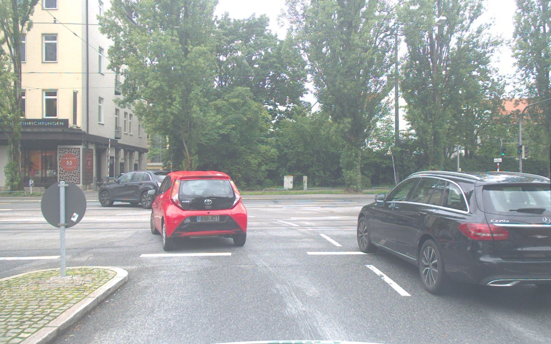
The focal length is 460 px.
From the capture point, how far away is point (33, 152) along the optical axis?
146 ft

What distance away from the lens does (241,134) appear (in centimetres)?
3880

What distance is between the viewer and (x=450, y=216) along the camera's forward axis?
545 cm

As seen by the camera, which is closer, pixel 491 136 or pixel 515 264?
pixel 515 264

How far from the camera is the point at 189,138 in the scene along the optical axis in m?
31.7

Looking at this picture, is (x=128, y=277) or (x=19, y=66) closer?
(x=128, y=277)

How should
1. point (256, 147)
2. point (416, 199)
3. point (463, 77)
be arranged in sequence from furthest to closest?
point (463, 77) → point (256, 147) → point (416, 199)

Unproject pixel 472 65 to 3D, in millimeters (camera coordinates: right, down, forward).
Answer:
(14756, -7570, 35505)

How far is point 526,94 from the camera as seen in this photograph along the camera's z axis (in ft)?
133

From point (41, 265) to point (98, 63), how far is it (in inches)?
1442

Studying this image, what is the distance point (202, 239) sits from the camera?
872 centimetres

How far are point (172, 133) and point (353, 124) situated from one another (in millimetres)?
14195

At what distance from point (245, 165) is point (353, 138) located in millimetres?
10161

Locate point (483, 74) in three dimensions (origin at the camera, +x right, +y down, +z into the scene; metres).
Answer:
(15.30, -6.77, 34.88)

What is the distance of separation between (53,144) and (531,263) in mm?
39049

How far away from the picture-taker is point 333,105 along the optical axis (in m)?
31.6

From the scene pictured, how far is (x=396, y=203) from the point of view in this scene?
24.2ft

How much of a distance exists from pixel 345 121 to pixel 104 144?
2372 centimetres

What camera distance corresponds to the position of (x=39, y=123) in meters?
36.5

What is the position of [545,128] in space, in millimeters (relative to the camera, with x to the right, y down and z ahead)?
(22725, -3338, 39657)

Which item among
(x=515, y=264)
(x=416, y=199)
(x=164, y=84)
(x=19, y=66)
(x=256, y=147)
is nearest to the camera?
(x=515, y=264)

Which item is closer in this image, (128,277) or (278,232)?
(128,277)

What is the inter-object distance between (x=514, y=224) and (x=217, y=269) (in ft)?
14.2
